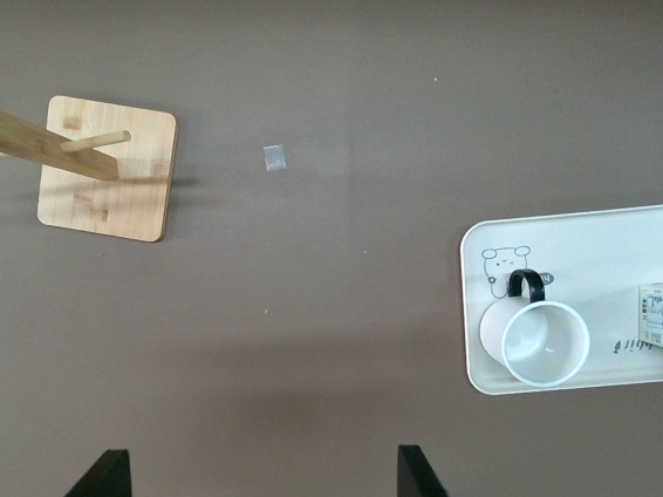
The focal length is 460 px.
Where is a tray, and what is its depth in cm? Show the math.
Pixel: (478, 352)
Edges: (560, 215), (574, 388)
Size in the image = √((574 − 560)² + (388 − 215)²) = 174 px
Actual size ≈ 22.1 cm
Distance from the camera = focal length × actual size / size in the image = 460 × 22.1 / 174 = 58.4 cm
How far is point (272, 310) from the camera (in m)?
0.580
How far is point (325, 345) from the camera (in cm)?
58.2
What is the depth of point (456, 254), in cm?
56.6
